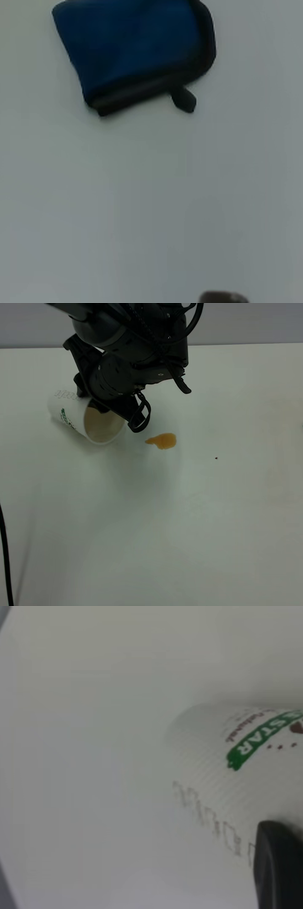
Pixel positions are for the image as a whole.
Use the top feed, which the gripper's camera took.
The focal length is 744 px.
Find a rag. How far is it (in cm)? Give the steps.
Pixel: (132, 36)
Opposite edges: (75, 70), (214, 33)
Size in the image = sqrt((214 - 75)^2 + (70 - 33)^2) = 144 px
True size: about 11.3 cm
Depth = focal length * true size / size in the image = 744 * 11.3 / 144 = 58.4 cm
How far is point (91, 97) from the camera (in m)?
0.548
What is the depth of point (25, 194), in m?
0.526
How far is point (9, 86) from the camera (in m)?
0.577
